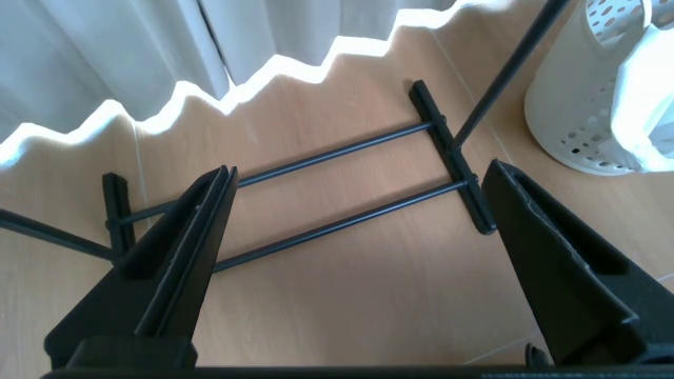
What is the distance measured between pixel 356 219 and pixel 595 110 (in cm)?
50.0

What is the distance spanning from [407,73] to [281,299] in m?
0.643

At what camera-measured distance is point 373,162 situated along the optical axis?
0.807m

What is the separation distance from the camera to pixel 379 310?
0.687m

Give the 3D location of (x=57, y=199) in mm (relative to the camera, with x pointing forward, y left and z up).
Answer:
(772, 626, -24)

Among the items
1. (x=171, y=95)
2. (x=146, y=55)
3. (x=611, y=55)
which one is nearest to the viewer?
(x=611, y=55)

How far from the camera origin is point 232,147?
2.692 ft

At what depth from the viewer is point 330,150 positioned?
2.692 ft

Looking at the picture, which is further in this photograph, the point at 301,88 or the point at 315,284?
the point at 301,88

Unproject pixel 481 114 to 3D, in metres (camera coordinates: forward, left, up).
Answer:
(0.635, -0.276, 0.139)

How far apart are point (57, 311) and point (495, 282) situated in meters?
0.893

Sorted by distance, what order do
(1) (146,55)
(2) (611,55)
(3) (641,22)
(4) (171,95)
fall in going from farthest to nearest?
(4) (171,95)
(1) (146,55)
(2) (611,55)
(3) (641,22)

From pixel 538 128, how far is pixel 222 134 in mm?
748

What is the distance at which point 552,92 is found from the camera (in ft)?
2.357

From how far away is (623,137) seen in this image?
51.7cm

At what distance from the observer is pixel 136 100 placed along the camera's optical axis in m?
0.777

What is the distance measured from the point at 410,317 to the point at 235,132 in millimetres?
577

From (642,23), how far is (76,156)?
43.67 inches

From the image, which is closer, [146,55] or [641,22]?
[641,22]

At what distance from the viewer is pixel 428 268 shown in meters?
0.717

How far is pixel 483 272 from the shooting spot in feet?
2.345

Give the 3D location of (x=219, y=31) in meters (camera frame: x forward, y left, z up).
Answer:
(0.700, 0.233, 0.324)

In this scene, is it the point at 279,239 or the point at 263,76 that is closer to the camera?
the point at 279,239
